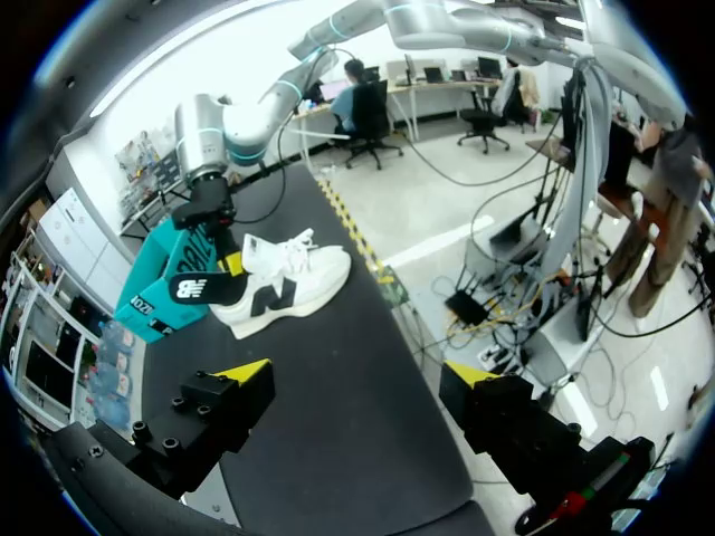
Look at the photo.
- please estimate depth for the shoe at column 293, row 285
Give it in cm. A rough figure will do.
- ~41 cm
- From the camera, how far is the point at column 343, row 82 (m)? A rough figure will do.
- ~2.23 m
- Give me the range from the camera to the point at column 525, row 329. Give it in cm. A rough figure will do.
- ~84 cm
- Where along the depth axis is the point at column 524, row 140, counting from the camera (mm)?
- ~2377 mm
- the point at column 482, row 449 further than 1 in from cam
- yes
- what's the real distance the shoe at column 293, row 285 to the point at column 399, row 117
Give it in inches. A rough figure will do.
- ~142 in
